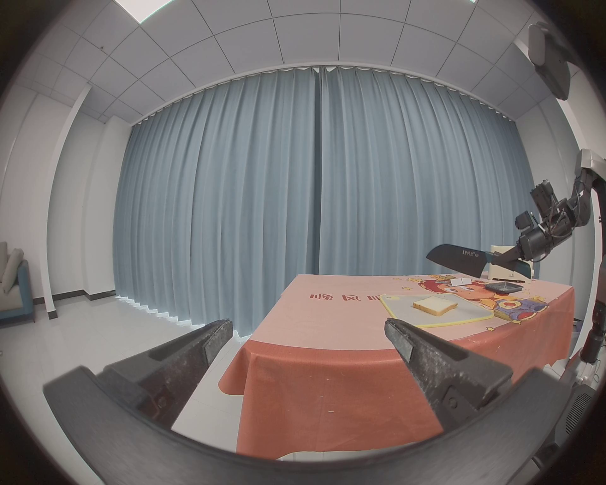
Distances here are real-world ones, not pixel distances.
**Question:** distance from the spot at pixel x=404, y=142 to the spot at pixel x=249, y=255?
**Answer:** 170.0 cm.

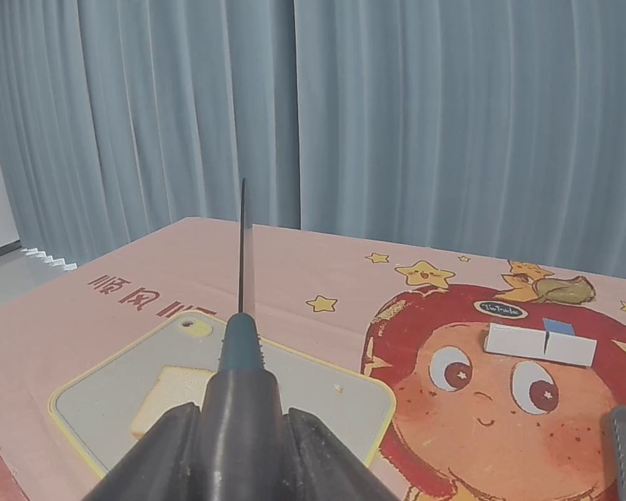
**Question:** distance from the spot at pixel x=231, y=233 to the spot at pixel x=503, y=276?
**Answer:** 47.0 cm.

